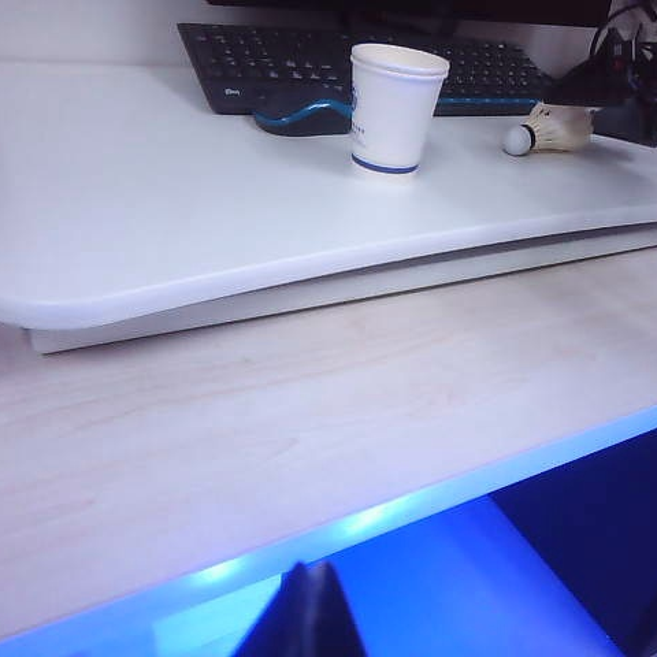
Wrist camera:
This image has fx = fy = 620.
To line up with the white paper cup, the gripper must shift right.
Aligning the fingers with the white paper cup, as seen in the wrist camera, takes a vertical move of 2 cm up.
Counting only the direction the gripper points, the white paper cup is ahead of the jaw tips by 41 cm.
